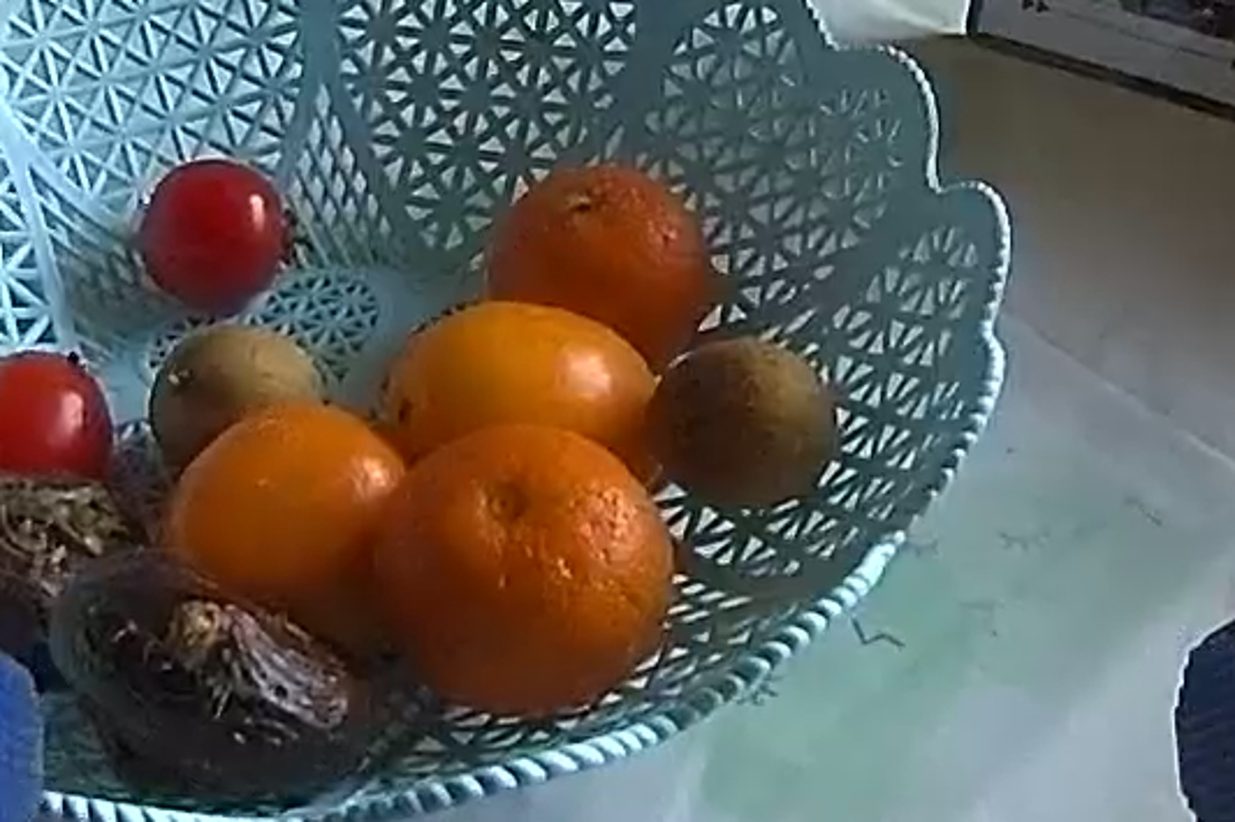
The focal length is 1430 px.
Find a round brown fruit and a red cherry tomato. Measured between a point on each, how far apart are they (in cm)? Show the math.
Round brown fruit: at (742, 424), depth ≈ 20.1 cm
Red cherry tomato: at (216, 225), depth ≈ 26.2 cm
Difference across the image ≈ 9.7 cm
Depth difference = 26.2 − 20.1 = 6.1 cm
Straight-line distance = √(difference across the image² + depth difference²) = √(9.7² + 6.1²) = 11.5 cm
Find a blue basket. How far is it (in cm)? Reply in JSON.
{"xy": [408, 70], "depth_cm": 30.0}
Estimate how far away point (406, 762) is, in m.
0.168
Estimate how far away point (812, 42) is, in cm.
26.2
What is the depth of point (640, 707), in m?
0.153
